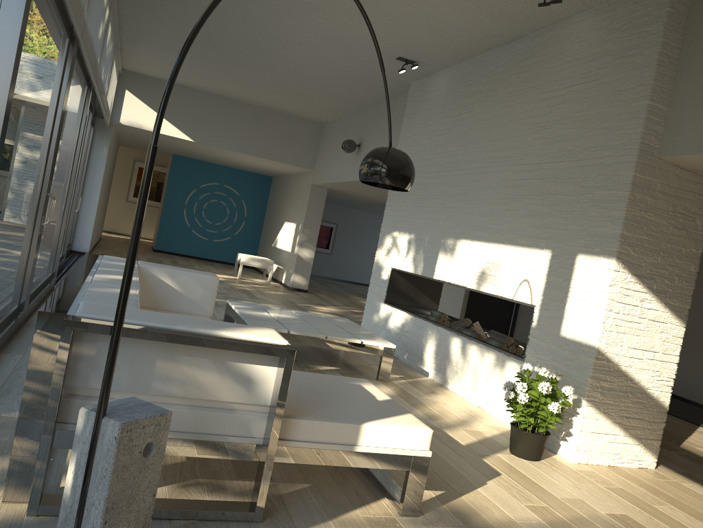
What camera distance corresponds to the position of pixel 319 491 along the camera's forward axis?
2.58 metres

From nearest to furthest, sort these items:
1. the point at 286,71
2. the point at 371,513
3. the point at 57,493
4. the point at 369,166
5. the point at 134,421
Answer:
the point at 134,421, the point at 57,493, the point at 371,513, the point at 369,166, the point at 286,71

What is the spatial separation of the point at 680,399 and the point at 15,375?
7.00 meters

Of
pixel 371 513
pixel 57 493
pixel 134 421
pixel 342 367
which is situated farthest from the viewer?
pixel 342 367

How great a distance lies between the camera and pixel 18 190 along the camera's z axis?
350cm

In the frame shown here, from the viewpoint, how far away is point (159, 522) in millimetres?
2069

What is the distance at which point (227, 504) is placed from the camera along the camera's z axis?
87.1 inches

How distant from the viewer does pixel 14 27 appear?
2.58m

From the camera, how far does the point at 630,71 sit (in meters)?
3.89

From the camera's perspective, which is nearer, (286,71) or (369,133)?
(286,71)

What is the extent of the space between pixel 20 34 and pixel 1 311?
72.6 inches

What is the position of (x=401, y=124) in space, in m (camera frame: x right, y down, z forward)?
(0.62, -1.66, 7.64)

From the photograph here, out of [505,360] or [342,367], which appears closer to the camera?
[505,360]

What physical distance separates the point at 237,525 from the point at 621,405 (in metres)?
2.72

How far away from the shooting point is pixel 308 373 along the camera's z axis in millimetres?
3067

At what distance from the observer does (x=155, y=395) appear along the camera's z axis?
214 centimetres

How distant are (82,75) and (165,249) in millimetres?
8397

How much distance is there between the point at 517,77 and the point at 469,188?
3.35 ft

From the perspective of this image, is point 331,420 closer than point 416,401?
Yes

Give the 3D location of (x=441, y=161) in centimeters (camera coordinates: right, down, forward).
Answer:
(90, -95, 609)

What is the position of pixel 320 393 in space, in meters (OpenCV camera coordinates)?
(-0.14, 0.61, 2.73)

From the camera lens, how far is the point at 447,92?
6.27 metres

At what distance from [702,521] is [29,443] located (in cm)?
322
